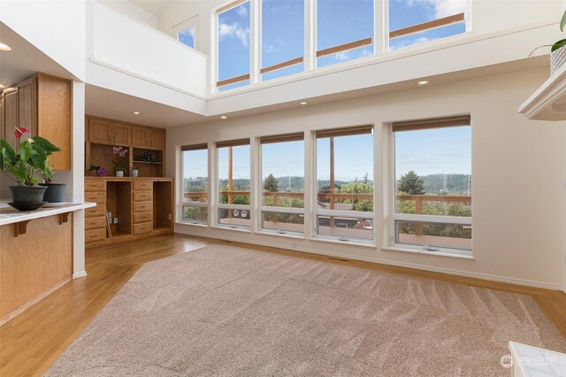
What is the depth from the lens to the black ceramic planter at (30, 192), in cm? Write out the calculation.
Opposite edges: (9, 187), (46, 188)
Real size parallel to the image plane ≈ 32.8 cm
Apparent size = sqrt((46 - 9)^2 + (188 - 187)^2) = 37 px
Focal length ≈ 280 px
Distance = focal length * real size / apparent size = 280 * 32.8 / 37 = 248.2 cm
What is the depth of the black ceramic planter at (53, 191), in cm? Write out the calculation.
Opposite edges: (40, 184), (65, 184)
Real size parallel to the image plane ≈ 27.4 cm
Apparent size = 65 - 40 = 25 px
Distance = focal length * real size / apparent size = 280 * 27.4 / 25 = 306.9 cm
